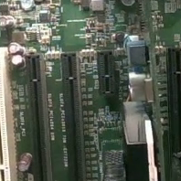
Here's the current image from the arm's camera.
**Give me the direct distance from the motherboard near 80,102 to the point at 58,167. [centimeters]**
4.1

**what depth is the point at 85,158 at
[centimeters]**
22.4

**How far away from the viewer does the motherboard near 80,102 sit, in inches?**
8.6

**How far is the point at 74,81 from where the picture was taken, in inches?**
8.3

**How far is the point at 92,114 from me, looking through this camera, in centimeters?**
21.9

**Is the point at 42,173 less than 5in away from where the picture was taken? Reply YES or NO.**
NO

